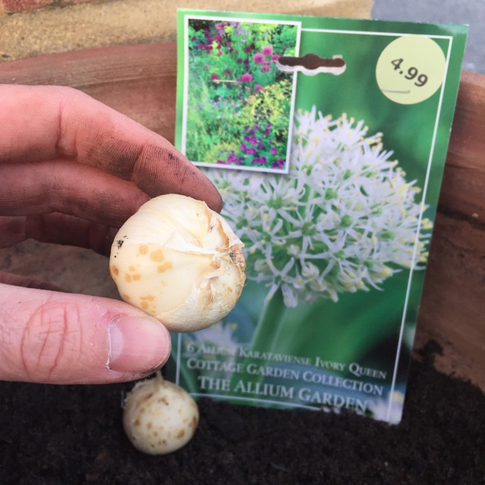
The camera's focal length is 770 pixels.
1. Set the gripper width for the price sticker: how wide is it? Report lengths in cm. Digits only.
2.4
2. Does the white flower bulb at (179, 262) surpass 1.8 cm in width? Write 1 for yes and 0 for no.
1
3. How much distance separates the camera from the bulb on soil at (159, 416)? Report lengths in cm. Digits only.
26.6
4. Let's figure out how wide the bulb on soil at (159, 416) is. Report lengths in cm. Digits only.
2.7
